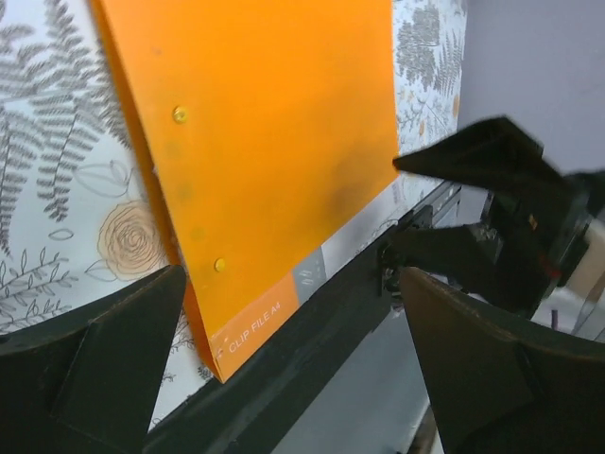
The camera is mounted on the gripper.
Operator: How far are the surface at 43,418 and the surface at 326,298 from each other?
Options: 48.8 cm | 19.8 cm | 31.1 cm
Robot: 31.1 cm
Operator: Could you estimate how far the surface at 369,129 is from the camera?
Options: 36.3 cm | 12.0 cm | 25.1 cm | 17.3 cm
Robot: 36.3 cm
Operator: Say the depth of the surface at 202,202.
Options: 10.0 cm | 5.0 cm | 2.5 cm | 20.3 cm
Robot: 20.3 cm
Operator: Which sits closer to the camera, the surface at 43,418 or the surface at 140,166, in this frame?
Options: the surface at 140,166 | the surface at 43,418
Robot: the surface at 43,418
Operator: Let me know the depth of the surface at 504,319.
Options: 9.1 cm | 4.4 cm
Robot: 9.1 cm
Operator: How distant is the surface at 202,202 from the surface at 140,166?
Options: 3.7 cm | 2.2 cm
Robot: 3.7 cm
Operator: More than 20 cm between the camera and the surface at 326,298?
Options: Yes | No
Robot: Yes
